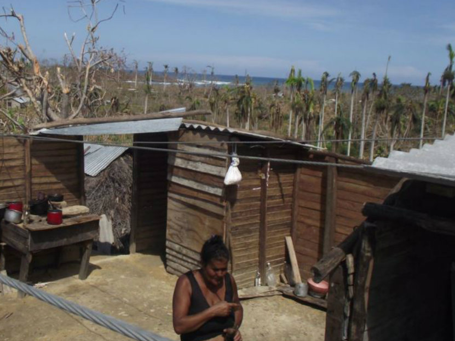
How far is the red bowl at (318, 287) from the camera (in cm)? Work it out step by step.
Edge pixels: (307, 283), (329, 287)
Actual span ≈ 34.2 cm
Span in pixels = √((329 − 307)² + (287 − 283)²) = 22 px
Focal length ≈ 470 px
Depth = focal length × actual span / span in pixels = 470 × 34.2 / 22 = 730.6 cm
